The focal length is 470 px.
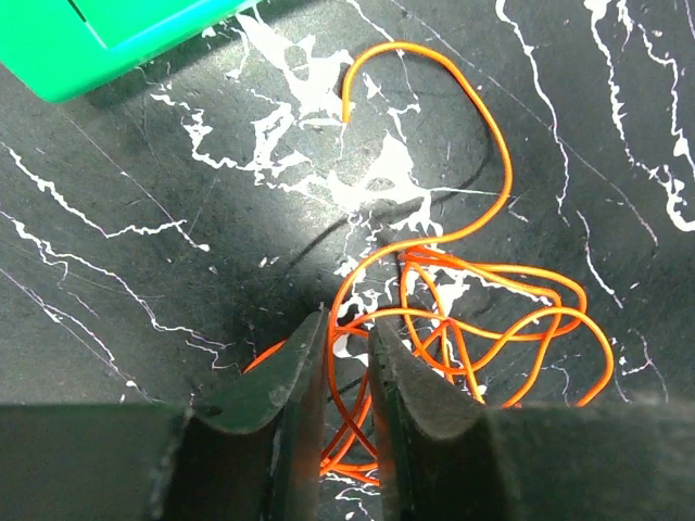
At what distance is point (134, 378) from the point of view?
0.14 m

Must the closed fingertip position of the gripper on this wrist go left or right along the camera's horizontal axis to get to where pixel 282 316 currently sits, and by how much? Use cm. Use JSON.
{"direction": "left", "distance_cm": 2.0}

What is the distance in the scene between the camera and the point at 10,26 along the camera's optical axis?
2.90 inches

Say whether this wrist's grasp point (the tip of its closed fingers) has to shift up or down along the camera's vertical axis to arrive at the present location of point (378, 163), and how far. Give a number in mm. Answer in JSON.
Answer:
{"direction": "up", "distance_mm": 49}

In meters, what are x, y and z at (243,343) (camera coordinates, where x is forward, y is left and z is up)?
(0.149, 0.033, -0.026)

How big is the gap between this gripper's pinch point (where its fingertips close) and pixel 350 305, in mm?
8

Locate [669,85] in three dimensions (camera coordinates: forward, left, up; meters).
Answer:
(0.170, -0.119, 0.065)

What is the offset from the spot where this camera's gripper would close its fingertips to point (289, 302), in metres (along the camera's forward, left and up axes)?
(0.000, 0.018, 0.006)

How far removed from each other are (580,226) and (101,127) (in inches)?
6.41

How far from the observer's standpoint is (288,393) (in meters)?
0.08

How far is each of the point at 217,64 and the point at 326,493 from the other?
0.15 meters

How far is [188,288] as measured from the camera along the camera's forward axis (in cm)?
13.8

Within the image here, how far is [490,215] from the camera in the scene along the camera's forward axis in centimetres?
16.1

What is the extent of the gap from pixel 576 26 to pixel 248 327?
0.14 meters

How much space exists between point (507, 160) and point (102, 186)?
0.12 m

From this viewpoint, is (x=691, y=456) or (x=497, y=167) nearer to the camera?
(x=691, y=456)

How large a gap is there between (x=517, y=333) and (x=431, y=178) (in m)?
0.07

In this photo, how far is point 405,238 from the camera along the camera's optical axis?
0.16 m

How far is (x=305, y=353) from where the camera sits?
0.10m

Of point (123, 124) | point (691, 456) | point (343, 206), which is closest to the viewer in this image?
point (691, 456)

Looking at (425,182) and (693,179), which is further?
(693,179)

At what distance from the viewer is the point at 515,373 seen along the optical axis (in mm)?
189

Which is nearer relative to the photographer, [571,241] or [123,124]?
[123,124]

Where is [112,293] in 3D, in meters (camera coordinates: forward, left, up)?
(0.132, 0.066, -0.009)

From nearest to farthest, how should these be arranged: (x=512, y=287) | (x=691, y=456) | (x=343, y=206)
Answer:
(x=691, y=456), (x=343, y=206), (x=512, y=287)

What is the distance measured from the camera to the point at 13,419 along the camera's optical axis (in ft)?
0.11
